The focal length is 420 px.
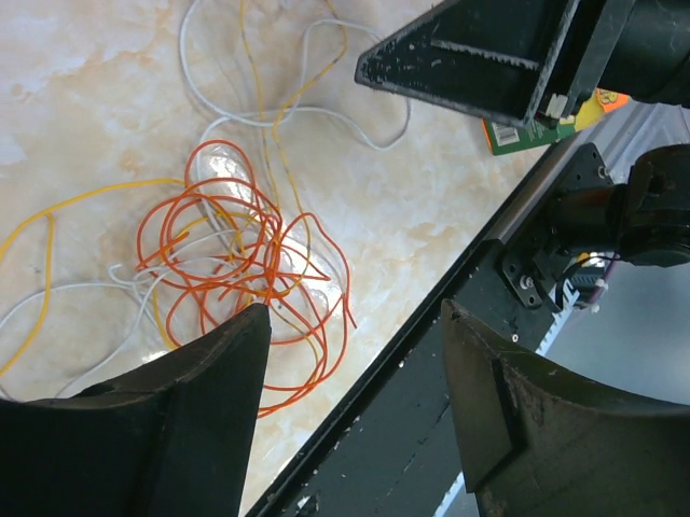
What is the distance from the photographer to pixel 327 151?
299 millimetres

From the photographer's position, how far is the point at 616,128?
19.28 inches

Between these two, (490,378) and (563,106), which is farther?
(563,106)

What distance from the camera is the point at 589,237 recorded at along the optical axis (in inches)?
14.81

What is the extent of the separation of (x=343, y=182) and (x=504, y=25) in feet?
0.52

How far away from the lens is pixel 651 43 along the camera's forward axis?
17.3cm

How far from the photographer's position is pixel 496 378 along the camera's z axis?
0.09 meters

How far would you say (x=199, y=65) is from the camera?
254mm

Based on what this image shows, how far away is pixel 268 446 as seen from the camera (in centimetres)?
27.8

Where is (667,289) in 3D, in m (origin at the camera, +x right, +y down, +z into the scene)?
(0.421, 0.040, 0.552)

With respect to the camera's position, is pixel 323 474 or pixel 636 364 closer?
pixel 323 474

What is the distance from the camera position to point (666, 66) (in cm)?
17.8

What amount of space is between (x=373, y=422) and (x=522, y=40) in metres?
0.26

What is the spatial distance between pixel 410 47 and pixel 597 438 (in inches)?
6.69

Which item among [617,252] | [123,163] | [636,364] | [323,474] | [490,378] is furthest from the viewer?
[636,364]

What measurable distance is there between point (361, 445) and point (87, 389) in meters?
0.27

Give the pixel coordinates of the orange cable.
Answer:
[232, 254]

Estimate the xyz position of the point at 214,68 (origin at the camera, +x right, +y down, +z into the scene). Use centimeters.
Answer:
(-8.5, -11.8, 25.9)
